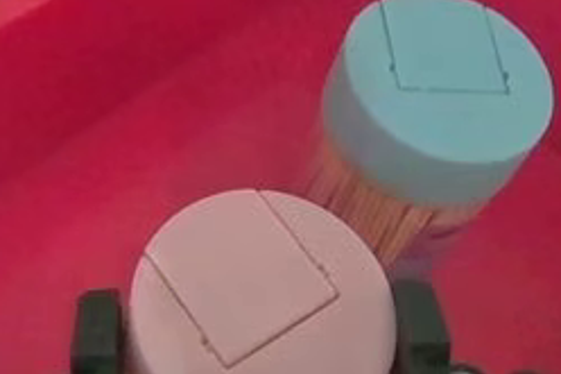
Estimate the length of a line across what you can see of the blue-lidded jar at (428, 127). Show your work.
Real span ~ 4.6 cm
Opposite edges: (342, 50), (498, 189)
Span in pixels = sqrt((498 - 342)**2 + (189 - 50)**2) = 209 px
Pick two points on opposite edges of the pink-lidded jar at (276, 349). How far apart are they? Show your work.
Real span ~ 4.3 cm
Opposite edges: (129, 347), (391, 351)
Span in pixels = sqrt((391 - 129)**2 + (351 - 347)**2) = 262 px
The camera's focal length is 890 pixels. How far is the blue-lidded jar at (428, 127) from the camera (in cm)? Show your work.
Depth = focal length * real span / span in pixels = 890 * 4.6 / 209 = 19.6 cm
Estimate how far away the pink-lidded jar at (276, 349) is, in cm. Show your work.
Depth = focal length * real span / span in pixels = 890 * 4.3 / 262 = 14.6 cm
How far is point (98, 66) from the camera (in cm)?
24.7
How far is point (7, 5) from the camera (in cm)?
20.6
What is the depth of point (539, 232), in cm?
26.8
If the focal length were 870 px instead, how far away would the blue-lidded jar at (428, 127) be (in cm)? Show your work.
Depth = focal length * real span / span in pixels = 870 * 4.6 / 209 = 19.1 cm
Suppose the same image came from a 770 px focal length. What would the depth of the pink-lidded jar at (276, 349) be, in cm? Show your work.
Depth = focal length * real span / span in pixels = 770 * 4.3 / 262 = 12.6 cm
